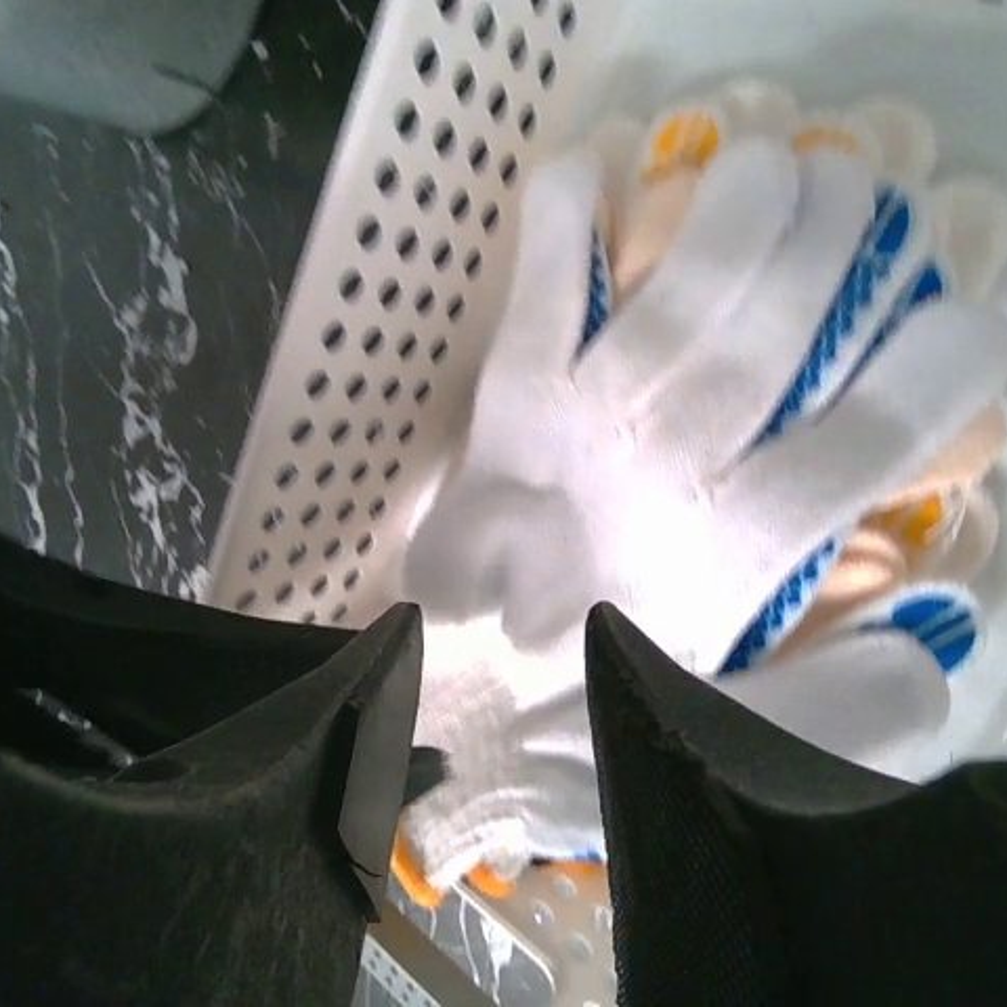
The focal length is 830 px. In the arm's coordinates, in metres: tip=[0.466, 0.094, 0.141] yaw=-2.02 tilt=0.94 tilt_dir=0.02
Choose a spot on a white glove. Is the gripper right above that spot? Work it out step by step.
White glove: at (684, 483)
Going straight down, the gripper lands at: (647, 577)
Gap right in the image: about 0.011 m
Gap up in the image: about 0.024 m
Image right, in the arm's axes = (cos(yaw), sin(yaw)) = (cos(-2.02), sin(-2.02)) = (-0.434, -0.901)
Image up, in the arm's axes = (-sin(yaw), cos(yaw)) = (0.901, -0.434)
Move = gap right * image right + gap up * image up = 0.011 * (-0.434, -0.901) + 0.024 * (0.901, -0.434) = (0.017, -0.020) m
Goal = tip + move = (0.466, 0.094) + (0.017, -0.020) = (0.483, 0.074) m
Distance to move = sqrt(0.017^2 + (-0.020)^2) = 0.026 m
Lined up (within 0.02 m)? 0.026 >= 0.02, so no
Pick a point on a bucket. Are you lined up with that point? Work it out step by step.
Bucket: at (55, 53)
Going straight down, the gripper lands at: (647, 577)
Gap right in the image: about -0.215 m
Gap up in the image: about 0.173 m
Image right, in the arm's axes = (cos(yaw), sin(yaw)) = (cos(-2.02), sin(-2.02)) = (-0.434, -0.901)
Image up, in the arm's axes = (-sin(yaw), cos(yaw)) = (0.901, -0.434)
Move = gap right * image right + gap up * image up = -0.215 * (-0.434, -0.901) + 0.173 * (0.901, -0.434) = (0.249, 0.119) m
Goal = tip + move = (0.466, 0.094) + (0.249, 0.119) = (0.715, 0.213) m
Distance to move = sqrt(0.249^2 + 0.119^2) = 0.276 m
Lined up (within 0.02 m)? 0.276 >= 0.02, so no
